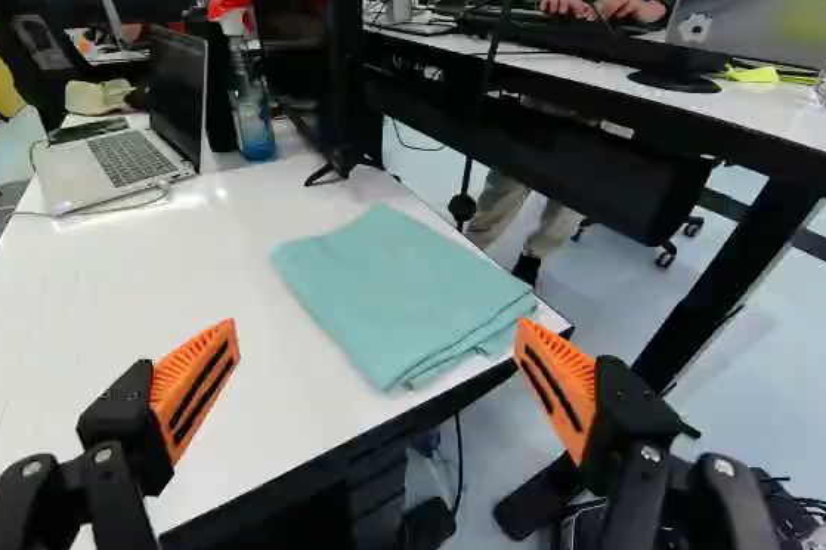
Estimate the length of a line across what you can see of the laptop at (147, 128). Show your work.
Real size ≈ 31.8 cm
Endpoints: (70, 212), (207, 64)
Apparent size = sqrt((207 - 70)^2 + (212 - 64)^2) = 202 px
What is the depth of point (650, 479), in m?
0.095
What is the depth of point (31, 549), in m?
0.084
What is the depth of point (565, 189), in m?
0.497
